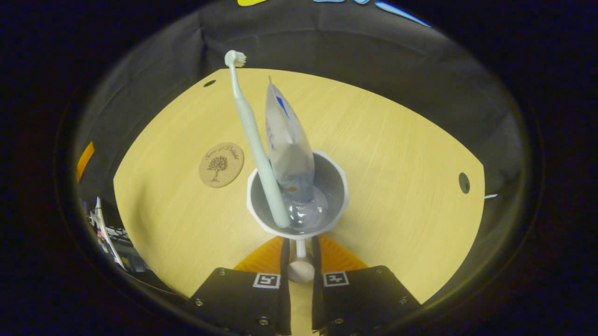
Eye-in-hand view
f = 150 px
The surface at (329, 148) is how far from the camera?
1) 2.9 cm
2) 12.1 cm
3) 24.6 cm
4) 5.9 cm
3
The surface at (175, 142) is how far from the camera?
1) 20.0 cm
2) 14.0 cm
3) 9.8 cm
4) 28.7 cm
4
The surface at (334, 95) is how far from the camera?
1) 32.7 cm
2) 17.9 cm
1
